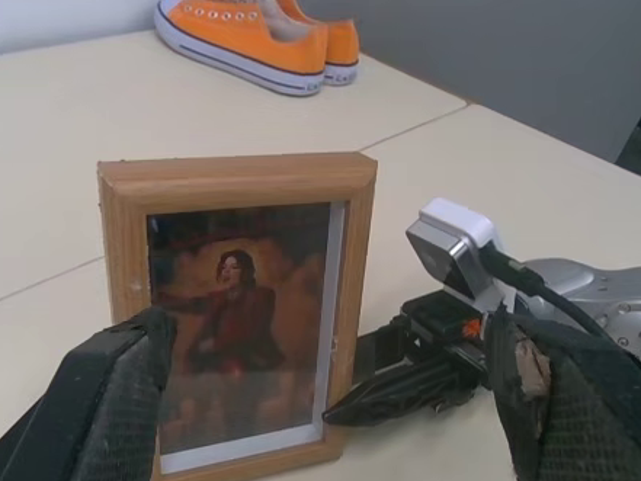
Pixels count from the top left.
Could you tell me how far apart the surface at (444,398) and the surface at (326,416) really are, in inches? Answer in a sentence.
The surface at (326,416) lies at a distance from the surface at (444,398) of about 2.7 in.
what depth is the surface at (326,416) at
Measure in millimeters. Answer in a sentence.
Seen from the camera, the surface at (326,416) lies at a depth of 279 mm.
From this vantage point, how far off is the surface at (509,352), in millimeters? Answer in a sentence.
The distance from the camera to the surface at (509,352) is 91 mm.
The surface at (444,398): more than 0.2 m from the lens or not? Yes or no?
Yes
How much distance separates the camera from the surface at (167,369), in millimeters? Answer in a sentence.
From the viewpoint of this photo, the surface at (167,369) is 99 mm away.
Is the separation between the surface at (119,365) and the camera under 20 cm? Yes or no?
Yes
